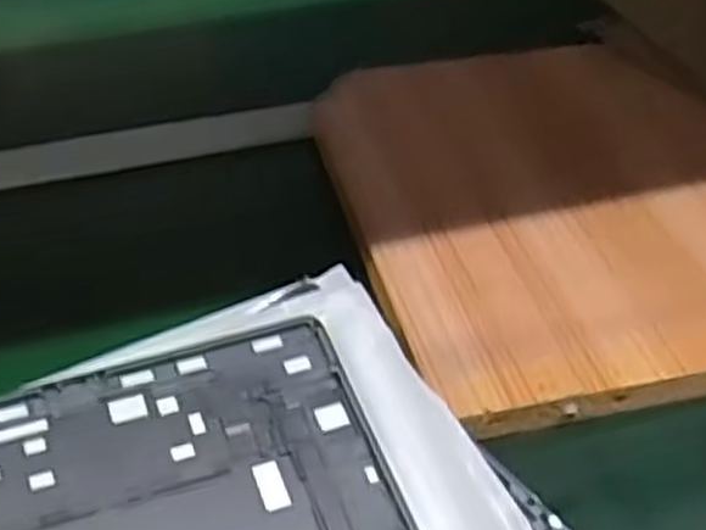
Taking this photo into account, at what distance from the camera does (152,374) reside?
41.5 centimetres

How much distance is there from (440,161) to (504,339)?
181 mm

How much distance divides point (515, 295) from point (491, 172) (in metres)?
0.14

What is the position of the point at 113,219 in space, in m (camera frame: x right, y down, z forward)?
(-0.185, -0.035, 0.697)

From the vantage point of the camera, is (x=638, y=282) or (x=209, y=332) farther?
(x=638, y=282)

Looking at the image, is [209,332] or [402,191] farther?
[402,191]

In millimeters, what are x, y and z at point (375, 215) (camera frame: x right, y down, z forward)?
(15, -35, 630)

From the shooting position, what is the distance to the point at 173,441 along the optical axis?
39.5 centimetres

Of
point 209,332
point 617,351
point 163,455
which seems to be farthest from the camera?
point 617,351

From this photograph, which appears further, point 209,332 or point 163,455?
point 209,332

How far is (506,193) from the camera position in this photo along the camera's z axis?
0.66 m

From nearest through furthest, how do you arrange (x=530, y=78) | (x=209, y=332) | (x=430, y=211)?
(x=209, y=332)
(x=430, y=211)
(x=530, y=78)

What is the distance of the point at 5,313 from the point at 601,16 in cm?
59.5

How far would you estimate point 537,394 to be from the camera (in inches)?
20.65

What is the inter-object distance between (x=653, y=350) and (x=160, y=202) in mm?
382

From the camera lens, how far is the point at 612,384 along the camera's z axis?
1.741 feet

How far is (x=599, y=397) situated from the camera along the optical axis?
0.53 m

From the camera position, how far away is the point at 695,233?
2.096 feet

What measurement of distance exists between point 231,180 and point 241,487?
0.39 metres

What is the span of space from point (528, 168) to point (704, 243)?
0.13 meters

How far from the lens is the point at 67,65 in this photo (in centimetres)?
105.6

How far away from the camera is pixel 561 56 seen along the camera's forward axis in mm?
790

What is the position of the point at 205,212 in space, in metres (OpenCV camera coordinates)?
(-0.115, -0.041, 0.704)
